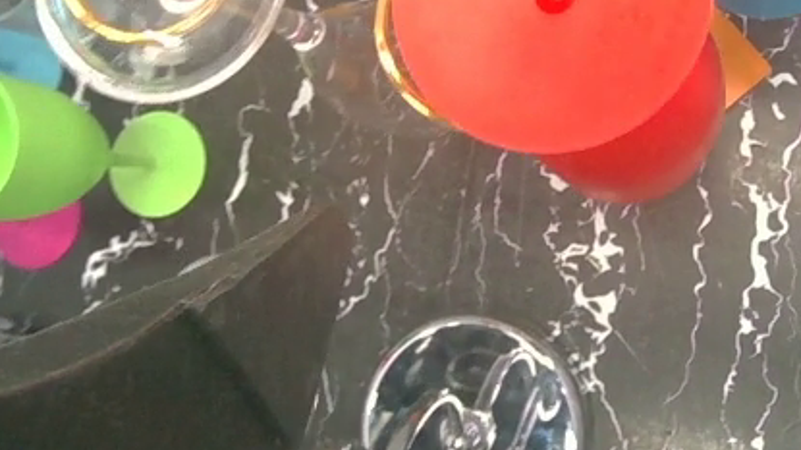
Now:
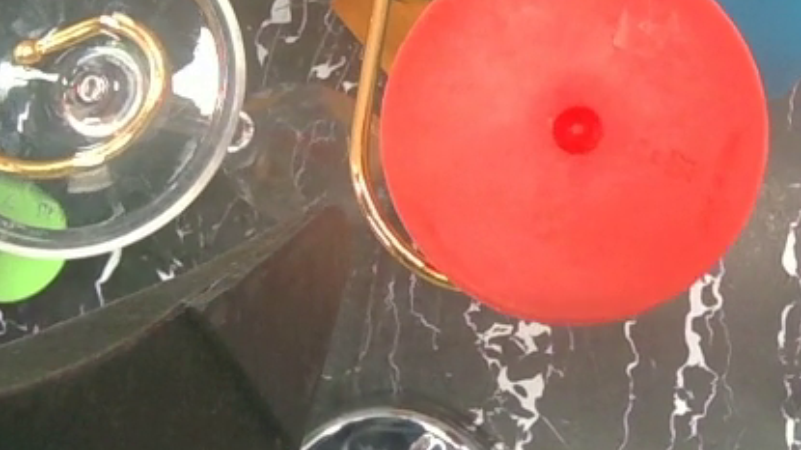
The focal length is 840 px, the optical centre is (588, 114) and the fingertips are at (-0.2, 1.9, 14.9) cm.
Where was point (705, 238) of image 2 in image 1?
[661, 81]
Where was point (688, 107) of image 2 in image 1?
out of view
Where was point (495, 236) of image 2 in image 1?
[486, 83]
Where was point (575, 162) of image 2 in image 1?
[553, 20]
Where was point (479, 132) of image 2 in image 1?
out of view
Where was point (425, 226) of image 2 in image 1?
[429, 78]
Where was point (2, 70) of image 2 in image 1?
out of view
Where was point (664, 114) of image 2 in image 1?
out of view
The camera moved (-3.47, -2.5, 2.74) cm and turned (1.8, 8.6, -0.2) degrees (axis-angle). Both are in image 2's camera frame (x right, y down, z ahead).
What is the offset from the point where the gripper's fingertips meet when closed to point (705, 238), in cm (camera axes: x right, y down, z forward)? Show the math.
Match in image 1: (661, 81)
Lens distortion: small
Corrected for the turn = (661, 81) rotated by (-1.8, -8.6, 0.2) degrees = (535, 108)
Parallax in x = 535 - 705 = -170 px
Pixels from centre = 535 - 588 = -53 px
Depth = (focal length · move right - pixels from centre · move ahead) / parallax = (840 · (-3.47) - (-53) · 2.74) / (-170) = (-2914.8 - (-145.22)) / (-170) = -2769.58 / (-170) = 16.3 cm
Right of the camera = (x - centre x) · depth / focal length = (705 - 588) · 16.3 / 840 = 2.3 cm
Down from the camera = (y - centre y) · depth / focal length = (238 - 114) · 16.3 / 840 = 2.4 cm
Offset = (right, down, depth) - fingertips = (2.3, 2.4, 16.3) - (-0.2, 1.9, 14.9) = (2.5, 0.5, 1.4) cm
Between the fingers? maybe
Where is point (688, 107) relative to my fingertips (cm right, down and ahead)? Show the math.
Match in image 1: out of view, so can't triangulate
Estimated depth ≈ 16.5 cm
Right of the camera = (x - centre x) · depth / focal length = (688 - 588) · 16.5 / 840 = 2.0 cm
Down from the camera = (y - centre y) · depth / focal length = (107 - 114) · 16.5 / 840 = -0.1 cm
Offset = (right, down, depth) - fingertips = (2.0, -0.1, 16.5) - (-0.2, 1.9, 14.9) = (2.2, -2.0, 1.6) cm
Between the fingers? no
